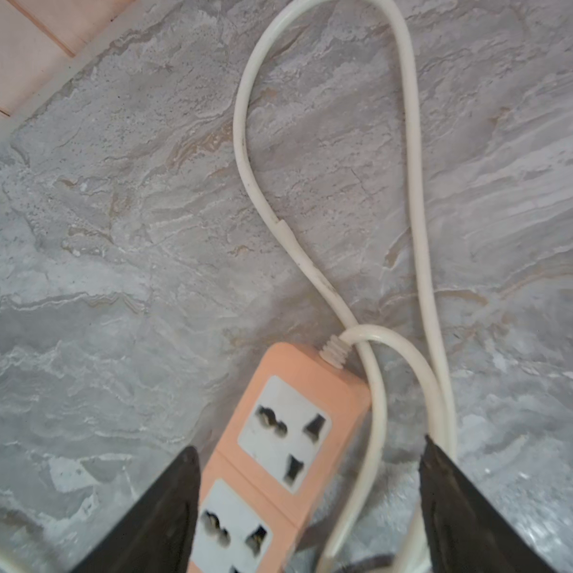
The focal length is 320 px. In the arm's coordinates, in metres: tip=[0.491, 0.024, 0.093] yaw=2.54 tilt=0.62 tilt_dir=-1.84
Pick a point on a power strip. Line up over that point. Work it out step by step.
Power strip: pixel (295, 366)
Going straight down, the gripper lands at: (336, 422)
Error right in the image ≈ -0.019 m
Error up in the image ≈ 0.021 m
Image right, in the arm's axes = (cos(yaw), sin(yaw)) = (cos(2.54), sin(2.54)) = (-0.824, 0.566)
Image up, in the arm's axes = (-sin(yaw), cos(yaw)) = (-0.566, -0.824)
Move = error right × image right + error up × image up = -0.019 × (-0.824, 0.566) + 0.021 × (-0.566, -0.824) = (0.004, -0.028) m
Target = tip + move = (0.491, 0.024) + (0.004, -0.028) = (0.495, -0.004) m
Length of the move = √(0.004² + (-0.028)²) = 0.028 m
Lined up before moving (within 0.02 m)? 0.028 ≥ 0.02, so no
